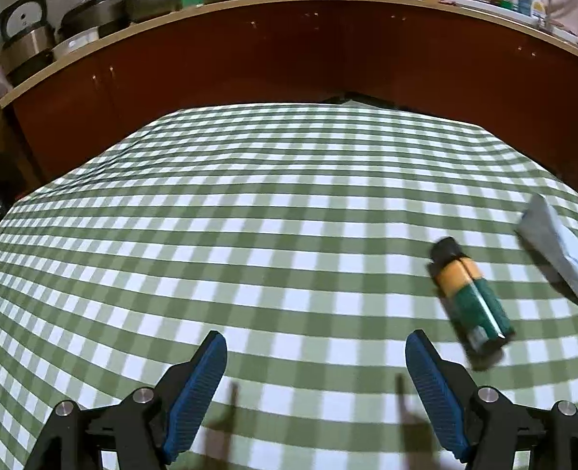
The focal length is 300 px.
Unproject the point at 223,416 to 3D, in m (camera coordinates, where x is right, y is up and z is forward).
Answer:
(-0.033, -0.084, 0.120)

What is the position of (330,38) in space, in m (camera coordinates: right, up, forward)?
(0.206, 1.140, 1.436)

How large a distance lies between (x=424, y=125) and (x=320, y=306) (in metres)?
0.302

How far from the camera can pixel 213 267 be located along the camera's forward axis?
187 mm

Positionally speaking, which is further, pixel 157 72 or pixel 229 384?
pixel 157 72

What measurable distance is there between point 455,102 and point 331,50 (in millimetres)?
760

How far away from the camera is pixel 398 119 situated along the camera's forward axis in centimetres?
35.5

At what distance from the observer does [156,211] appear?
0.238 meters

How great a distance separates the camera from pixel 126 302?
175mm

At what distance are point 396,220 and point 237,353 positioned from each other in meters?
0.134

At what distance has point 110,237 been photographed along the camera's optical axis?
0.225 m

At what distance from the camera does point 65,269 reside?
0.677ft

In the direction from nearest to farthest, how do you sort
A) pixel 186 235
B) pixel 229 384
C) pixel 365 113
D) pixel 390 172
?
pixel 229 384
pixel 186 235
pixel 390 172
pixel 365 113

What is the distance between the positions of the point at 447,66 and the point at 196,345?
170.8 centimetres

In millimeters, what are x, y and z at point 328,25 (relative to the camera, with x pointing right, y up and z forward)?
(187, 1196, 1374)

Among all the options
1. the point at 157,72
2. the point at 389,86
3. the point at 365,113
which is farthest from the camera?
the point at 389,86

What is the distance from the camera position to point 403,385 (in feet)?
0.392

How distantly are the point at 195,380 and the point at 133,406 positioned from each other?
22 millimetres

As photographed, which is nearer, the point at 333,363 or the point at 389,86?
the point at 333,363

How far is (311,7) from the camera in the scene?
4.046 ft

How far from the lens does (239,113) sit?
1.344 feet

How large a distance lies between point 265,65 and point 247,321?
55.57 inches

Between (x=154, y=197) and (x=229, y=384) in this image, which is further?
(x=154, y=197)
